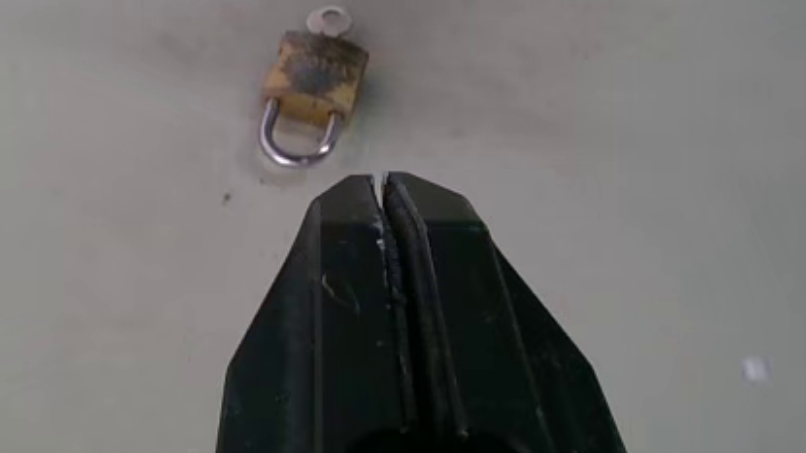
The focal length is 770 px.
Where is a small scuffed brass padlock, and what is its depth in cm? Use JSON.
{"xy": [313, 80], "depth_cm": 19.6}
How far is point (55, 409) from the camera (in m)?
0.15
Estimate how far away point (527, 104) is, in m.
0.21
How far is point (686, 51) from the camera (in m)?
0.22
